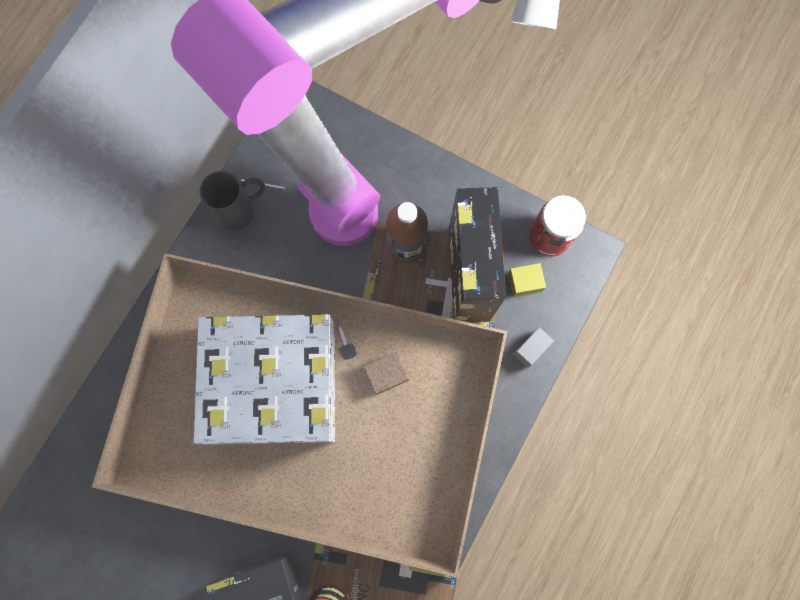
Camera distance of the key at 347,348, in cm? roughly 126cm
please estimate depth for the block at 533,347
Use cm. roughly 123cm
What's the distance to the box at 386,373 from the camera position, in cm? roughly 123cm
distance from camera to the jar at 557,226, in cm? roughly 119cm
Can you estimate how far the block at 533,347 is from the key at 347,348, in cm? roughly 32cm
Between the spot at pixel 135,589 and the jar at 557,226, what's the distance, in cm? roughly 92cm
